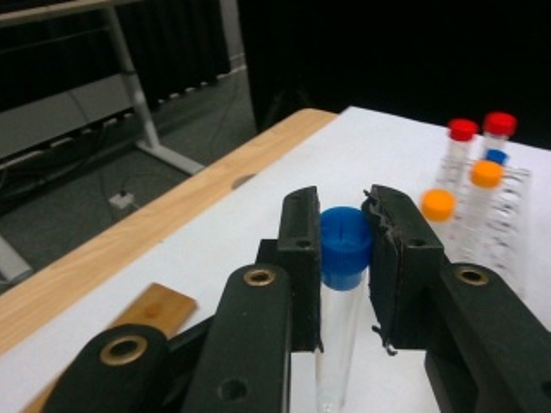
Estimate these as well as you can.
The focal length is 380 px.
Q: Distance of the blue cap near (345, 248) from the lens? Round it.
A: Approx. 9 cm.
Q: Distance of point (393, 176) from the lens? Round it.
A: Approx. 46 cm.
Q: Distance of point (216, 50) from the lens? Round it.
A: Approx. 245 cm.
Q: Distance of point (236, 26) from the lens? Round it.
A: Approx. 257 cm.
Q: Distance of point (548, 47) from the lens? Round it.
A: Approx. 73 cm.
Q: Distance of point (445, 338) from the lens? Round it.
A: Approx. 7 cm.
